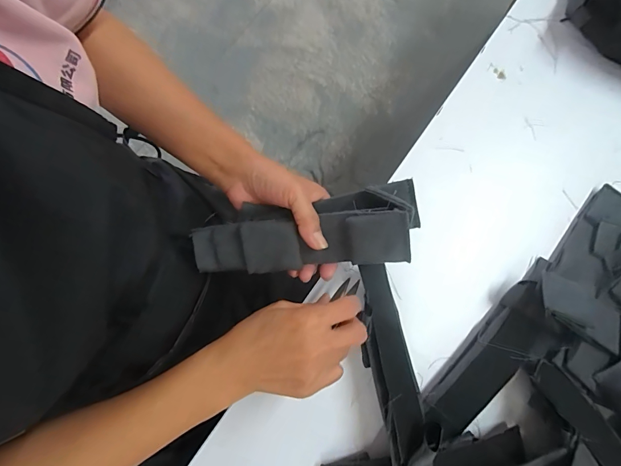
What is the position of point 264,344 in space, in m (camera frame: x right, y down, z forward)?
(-0.036, 0.086, 0.285)

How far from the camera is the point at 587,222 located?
1.383 ft

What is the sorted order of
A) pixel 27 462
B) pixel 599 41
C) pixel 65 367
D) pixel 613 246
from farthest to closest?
pixel 599 41, pixel 613 246, pixel 27 462, pixel 65 367

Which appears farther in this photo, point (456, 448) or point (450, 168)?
point (450, 168)

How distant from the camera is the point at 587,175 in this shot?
0.445m

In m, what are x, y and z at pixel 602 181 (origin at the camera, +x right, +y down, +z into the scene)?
(0.346, -0.061, 0.438)

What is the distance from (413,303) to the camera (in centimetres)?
41.7

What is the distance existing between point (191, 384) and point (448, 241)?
0.317 meters

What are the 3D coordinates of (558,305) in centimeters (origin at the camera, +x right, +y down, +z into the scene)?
(23.3, 6.8, 34.7)

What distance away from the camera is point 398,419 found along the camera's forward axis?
32.6 centimetres

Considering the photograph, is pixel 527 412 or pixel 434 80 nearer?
pixel 527 412

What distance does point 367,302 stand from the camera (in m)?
0.361

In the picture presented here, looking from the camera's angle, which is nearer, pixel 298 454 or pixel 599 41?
pixel 298 454

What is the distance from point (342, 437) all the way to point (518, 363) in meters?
0.192

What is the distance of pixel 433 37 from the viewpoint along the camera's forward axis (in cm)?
151.6

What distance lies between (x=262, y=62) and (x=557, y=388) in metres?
1.456

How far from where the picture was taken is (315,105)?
139.7cm

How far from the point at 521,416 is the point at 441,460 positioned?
0.322 ft

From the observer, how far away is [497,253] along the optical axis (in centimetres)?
42.7

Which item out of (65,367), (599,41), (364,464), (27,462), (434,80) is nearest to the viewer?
(65,367)

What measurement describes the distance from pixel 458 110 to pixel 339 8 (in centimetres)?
135.9

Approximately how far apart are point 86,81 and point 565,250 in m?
0.474

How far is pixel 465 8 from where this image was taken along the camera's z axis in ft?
5.219
